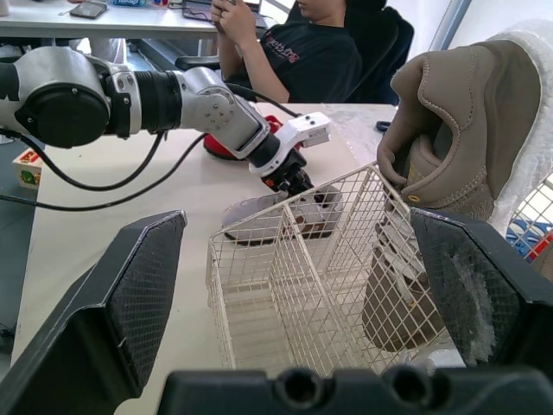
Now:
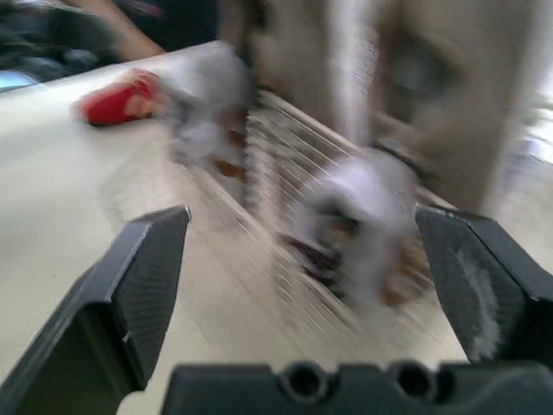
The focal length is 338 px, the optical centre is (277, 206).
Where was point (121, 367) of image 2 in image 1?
on the gripper
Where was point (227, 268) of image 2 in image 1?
[297, 351]
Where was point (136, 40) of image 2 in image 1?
[275, 81]
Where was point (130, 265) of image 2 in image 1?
on the gripper
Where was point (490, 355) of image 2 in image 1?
on the gripper
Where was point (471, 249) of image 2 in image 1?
on the gripper
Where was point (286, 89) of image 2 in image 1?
hidden
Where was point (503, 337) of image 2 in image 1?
on the gripper
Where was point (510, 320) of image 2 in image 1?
on the gripper
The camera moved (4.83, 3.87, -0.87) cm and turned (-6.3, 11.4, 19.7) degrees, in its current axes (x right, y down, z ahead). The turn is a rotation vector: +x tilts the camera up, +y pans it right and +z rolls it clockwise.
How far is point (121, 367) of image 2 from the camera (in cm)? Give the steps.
Match in image 1: it moves with the camera, so can't triangulate
Depth ≈ 6.6 cm
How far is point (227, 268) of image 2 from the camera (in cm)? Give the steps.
Match in image 1: (297, 351)
Lens distortion: small
Without the rotation = (297, 351) rotated by (6.3, -11.4, -19.7) degrees = (271, 306)
Disparity in x = 271 − 227 = 44 px
Pixels from centre = 271 − 277 = -6 px
Depth = (focal length × move right − pixels from centre × move ahead) ÷ disparity = (338 × 4.83 − (-6) × (-0.87)) ÷ 44 = (1632.54 − 5.22) ÷ 44 = 1627.32 ÷ 44 = 37.0 cm
